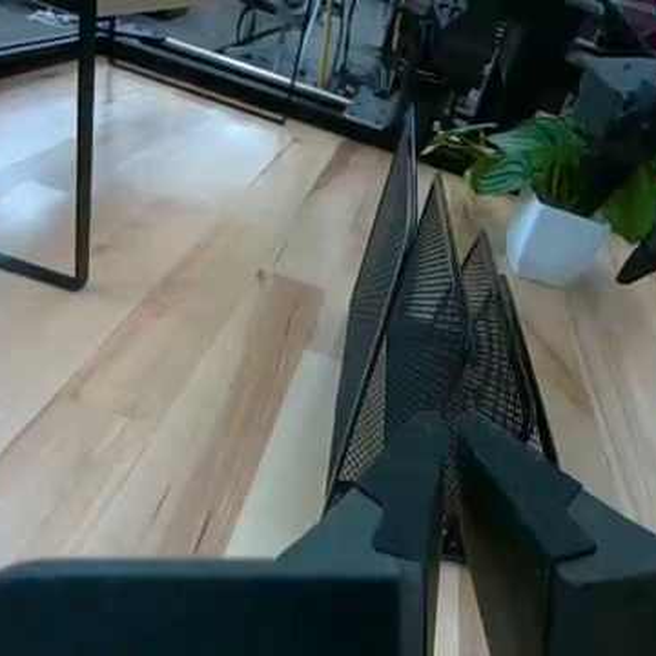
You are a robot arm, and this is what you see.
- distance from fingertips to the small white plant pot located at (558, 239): 42.8 centimetres
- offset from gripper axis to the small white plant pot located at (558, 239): right by 12.8 centimetres, then down by 4.1 centimetres
